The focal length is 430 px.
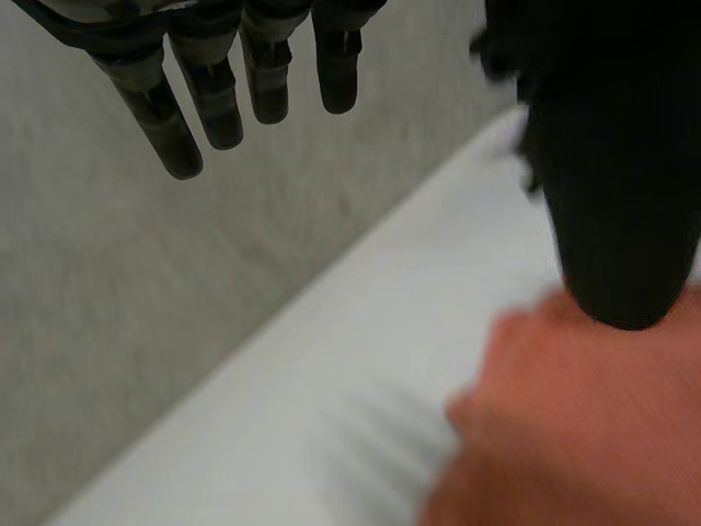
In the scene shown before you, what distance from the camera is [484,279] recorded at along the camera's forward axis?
41.1cm

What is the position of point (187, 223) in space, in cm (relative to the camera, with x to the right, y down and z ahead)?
(-25.7, -6.9, 67.2)

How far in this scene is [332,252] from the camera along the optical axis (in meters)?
0.783

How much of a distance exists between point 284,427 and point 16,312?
43.6 cm

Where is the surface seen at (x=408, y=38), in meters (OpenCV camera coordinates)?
(0.109, -0.442, 0.829)

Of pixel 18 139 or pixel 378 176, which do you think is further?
pixel 378 176

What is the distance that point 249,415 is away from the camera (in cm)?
47.1

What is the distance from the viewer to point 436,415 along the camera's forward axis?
0.308m

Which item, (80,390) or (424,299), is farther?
(80,390)

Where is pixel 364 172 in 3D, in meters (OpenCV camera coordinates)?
(0.024, -0.176, 0.806)

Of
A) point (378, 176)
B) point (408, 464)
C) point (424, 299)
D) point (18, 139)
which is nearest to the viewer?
point (408, 464)

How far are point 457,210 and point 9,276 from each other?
61.3 cm

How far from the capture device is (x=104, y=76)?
23.83 inches

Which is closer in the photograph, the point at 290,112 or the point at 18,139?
the point at 18,139

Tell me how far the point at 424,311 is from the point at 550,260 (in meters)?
0.126

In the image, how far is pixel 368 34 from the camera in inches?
31.14

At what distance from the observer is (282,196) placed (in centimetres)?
73.9

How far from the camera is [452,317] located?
394 millimetres

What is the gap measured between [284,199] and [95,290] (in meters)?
0.320

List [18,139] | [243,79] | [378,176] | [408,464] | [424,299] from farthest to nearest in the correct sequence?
[378,176] → [243,79] → [18,139] → [424,299] → [408,464]

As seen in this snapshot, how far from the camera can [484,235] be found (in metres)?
0.485

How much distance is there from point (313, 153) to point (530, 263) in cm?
47.7

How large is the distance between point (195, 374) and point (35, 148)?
0.393m
